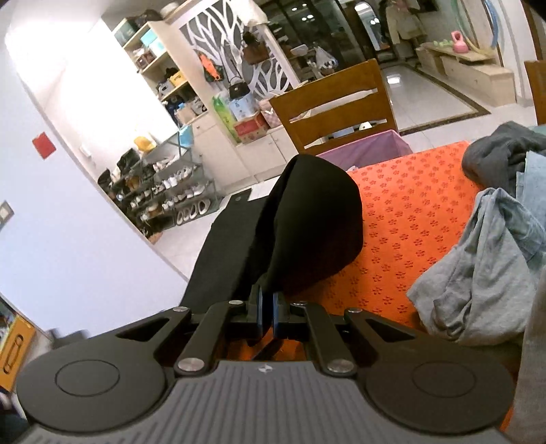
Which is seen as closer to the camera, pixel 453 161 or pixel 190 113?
pixel 453 161

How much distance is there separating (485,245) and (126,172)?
3.192 meters

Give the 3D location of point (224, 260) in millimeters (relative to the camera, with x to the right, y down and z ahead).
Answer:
(-70, 51, 427)

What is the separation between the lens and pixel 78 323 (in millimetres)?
1039

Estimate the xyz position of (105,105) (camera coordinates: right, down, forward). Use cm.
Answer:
(-181.8, -140.7, 221.2)

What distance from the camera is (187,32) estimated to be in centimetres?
189.4

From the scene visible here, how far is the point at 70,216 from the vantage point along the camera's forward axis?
1143mm

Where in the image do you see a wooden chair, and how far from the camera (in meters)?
[336, 106], 0.837 meters

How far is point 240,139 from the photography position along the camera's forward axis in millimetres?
2394

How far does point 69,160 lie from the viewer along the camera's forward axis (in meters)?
1.157

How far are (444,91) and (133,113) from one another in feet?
11.609

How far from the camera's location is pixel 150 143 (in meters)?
2.479

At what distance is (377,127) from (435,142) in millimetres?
1304

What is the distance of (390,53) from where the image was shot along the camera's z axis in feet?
11.410

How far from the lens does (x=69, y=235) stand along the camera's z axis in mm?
1118

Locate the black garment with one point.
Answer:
[307,221]

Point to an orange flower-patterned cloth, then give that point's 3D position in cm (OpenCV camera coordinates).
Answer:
(409, 218), at (19.2, -1.5, 30.2)

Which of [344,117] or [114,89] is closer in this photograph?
[344,117]

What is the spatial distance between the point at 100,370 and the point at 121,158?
318.7cm
